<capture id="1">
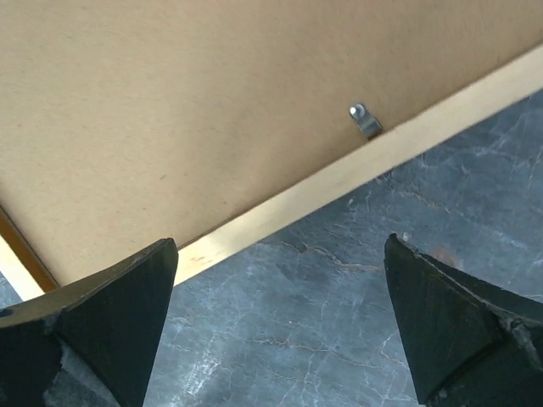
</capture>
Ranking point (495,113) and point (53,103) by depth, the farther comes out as point (53,103).
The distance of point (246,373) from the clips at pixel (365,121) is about 6.2 inches.
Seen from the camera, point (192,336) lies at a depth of 8.5 inches.
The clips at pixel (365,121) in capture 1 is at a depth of 6.5 inches.
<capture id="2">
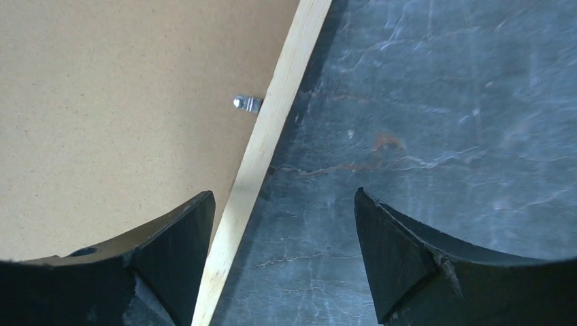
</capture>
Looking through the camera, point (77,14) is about 6.2 inches away.
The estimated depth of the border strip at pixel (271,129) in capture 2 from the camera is 6.2 inches.
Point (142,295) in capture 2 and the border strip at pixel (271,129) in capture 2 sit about 4.0 inches from each other.
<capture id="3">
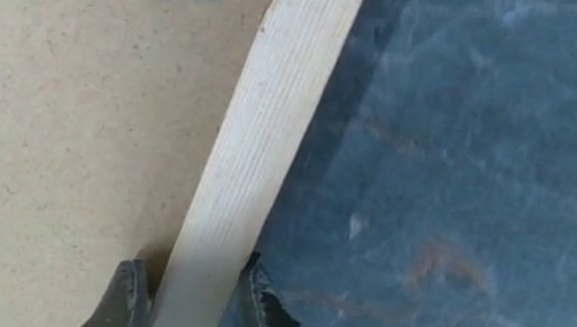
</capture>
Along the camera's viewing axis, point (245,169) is 5.1 inches out.
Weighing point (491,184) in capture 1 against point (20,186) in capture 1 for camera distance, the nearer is point (491,184) in capture 1.
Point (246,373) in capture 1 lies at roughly 8.5 inches from the camera.
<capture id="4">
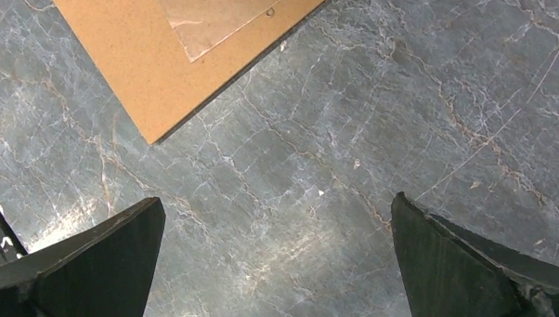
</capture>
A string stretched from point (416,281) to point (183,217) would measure 6.0 inches.
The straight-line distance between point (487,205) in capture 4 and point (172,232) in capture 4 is 6.9 inches.
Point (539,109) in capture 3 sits 5.6 inches from the camera.
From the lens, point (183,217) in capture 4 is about 9.4 inches away.
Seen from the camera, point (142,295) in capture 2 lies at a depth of 3.0 inches.
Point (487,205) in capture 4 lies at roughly 7.6 inches from the camera.
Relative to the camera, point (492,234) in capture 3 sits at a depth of 6.0 inches.
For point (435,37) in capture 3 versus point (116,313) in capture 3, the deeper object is point (435,37) in capture 3.
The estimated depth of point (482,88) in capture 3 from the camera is 5.6 inches.
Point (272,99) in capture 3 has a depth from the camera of 4.9 inches.
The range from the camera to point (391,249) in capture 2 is 3.8 inches.
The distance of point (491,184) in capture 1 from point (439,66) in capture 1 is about 2.4 inches.
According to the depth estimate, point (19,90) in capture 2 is 6.6 inches from the camera.
